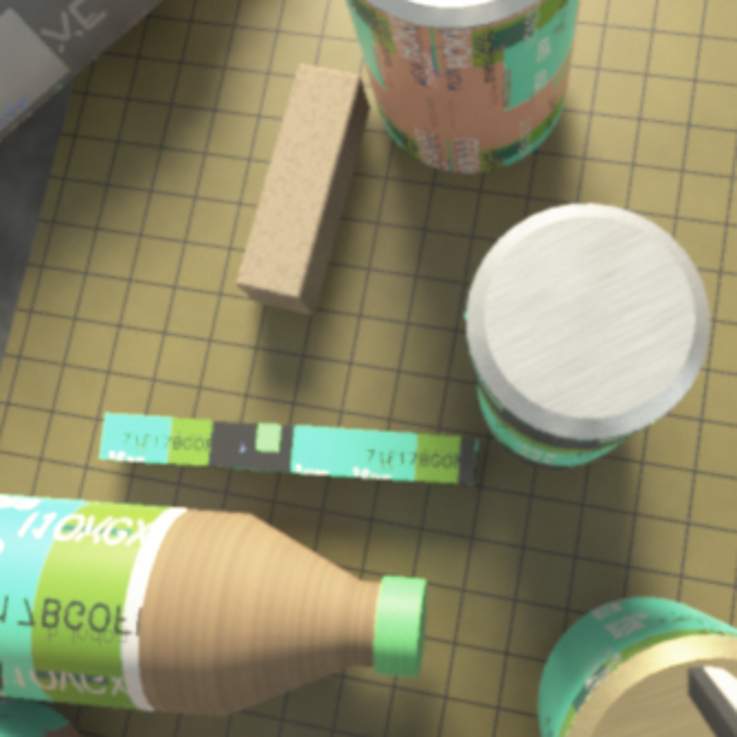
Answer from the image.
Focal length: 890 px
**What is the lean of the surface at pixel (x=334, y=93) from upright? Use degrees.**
90

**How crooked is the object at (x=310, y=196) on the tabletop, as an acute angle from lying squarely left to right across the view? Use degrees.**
75

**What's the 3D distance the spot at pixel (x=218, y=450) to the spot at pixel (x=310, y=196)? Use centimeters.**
9.6

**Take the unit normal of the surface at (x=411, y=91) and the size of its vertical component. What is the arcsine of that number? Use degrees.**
0

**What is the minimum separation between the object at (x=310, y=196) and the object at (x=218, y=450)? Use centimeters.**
4.4

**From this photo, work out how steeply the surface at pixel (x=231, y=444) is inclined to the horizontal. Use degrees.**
0

